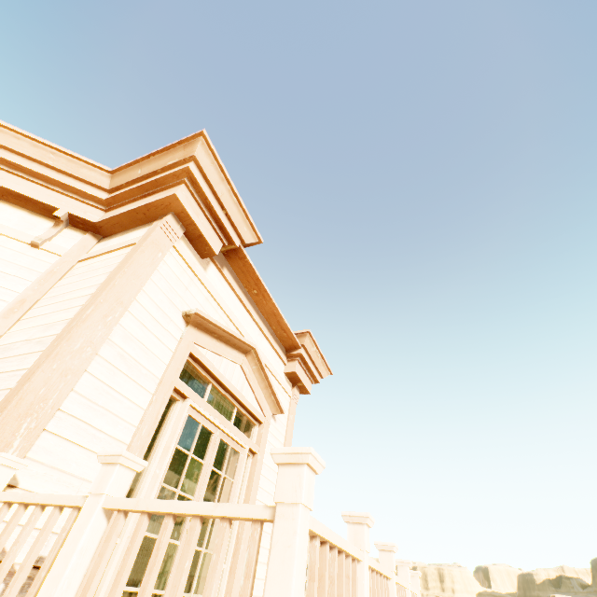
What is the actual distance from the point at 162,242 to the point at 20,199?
6.70 feet

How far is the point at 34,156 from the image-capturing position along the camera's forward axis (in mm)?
3850

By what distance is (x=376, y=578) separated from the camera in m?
1.96

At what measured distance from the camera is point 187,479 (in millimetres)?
9484

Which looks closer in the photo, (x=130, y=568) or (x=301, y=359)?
(x=130, y=568)

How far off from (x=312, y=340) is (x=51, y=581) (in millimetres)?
5181

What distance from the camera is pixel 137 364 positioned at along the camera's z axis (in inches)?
113

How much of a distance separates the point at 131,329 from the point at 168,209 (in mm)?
1560

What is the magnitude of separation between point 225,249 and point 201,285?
0.68m

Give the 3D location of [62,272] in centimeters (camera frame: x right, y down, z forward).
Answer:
(-274, -30, 346)

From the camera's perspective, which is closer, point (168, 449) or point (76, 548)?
point (76, 548)

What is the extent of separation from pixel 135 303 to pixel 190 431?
526 centimetres

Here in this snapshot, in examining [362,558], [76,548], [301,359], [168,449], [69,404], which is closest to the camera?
[76,548]

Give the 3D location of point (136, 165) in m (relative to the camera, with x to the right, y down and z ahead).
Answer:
(-2.13, -1.75, 3.92)

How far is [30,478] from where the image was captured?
196 cm

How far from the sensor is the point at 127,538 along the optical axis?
2.53 m

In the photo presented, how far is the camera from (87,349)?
2.41m

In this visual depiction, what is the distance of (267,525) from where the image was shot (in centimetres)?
444

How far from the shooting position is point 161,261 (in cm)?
340

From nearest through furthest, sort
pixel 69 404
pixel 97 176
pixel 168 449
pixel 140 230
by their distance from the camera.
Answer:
pixel 69 404, pixel 168 449, pixel 140 230, pixel 97 176

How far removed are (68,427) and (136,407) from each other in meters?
0.59

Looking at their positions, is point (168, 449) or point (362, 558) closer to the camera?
point (362, 558)

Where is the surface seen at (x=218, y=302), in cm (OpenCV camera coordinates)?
(-113, 6, 425)
